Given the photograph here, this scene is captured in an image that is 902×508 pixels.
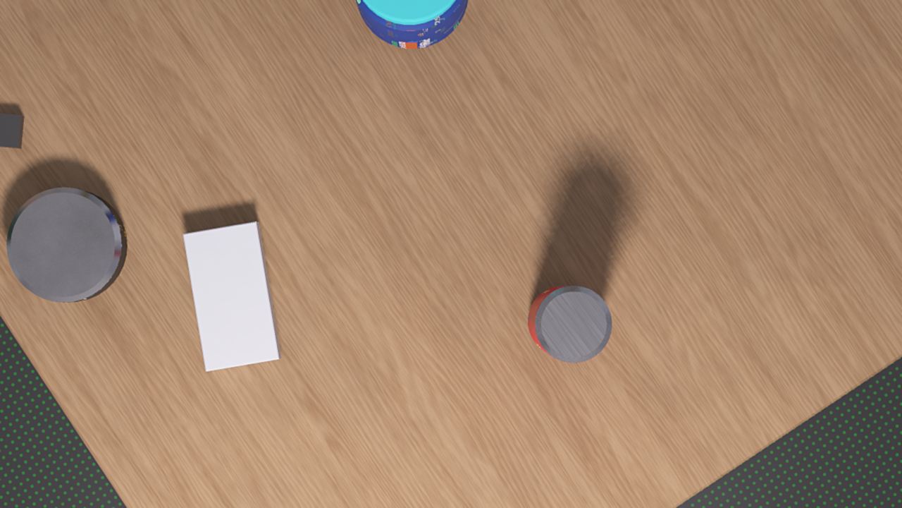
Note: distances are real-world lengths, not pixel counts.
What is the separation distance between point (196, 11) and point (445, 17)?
0.217 m

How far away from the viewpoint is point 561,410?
4.782ft

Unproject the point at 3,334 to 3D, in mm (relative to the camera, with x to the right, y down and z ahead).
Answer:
(-529, 95, 2286)

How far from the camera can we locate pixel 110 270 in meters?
1.426

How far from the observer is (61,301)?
1.428 metres

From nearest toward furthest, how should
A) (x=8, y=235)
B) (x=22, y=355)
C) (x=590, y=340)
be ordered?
(x=590, y=340)
(x=8, y=235)
(x=22, y=355)

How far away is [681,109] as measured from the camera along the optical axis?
4.795 ft

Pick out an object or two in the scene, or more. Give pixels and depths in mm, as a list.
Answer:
- box [232,295]: 1436 mm

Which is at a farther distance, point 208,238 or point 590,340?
point 208,238

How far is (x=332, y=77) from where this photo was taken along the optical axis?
146.2cm

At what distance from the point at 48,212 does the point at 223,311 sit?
0.148m

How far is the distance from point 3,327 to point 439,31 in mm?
1056

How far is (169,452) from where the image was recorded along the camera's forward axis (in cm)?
145.7

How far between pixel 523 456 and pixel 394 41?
12.77 inches

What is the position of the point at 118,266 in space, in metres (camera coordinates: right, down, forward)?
(-0.246, 0.009, 1.431)

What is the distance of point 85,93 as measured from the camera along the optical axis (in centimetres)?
146.2

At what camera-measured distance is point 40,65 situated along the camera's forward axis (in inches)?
57.58

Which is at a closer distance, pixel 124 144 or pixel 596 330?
pixel 596 330
